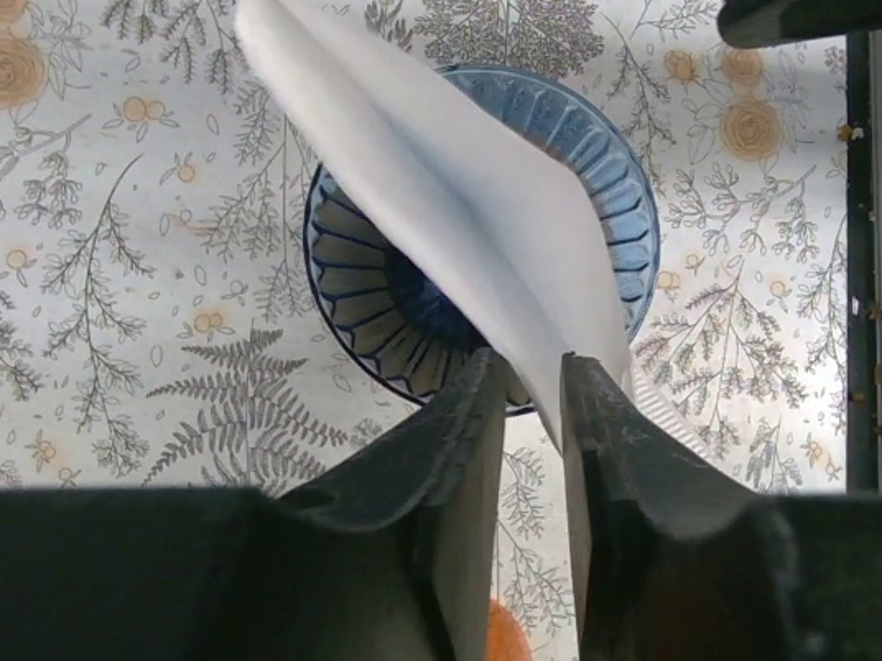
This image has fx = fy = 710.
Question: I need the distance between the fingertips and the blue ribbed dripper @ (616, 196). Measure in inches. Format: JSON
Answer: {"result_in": 2.8}

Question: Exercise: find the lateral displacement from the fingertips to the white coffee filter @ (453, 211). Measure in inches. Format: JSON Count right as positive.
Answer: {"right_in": -0.6}

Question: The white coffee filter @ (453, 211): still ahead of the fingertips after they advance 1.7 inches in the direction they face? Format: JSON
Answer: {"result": false}

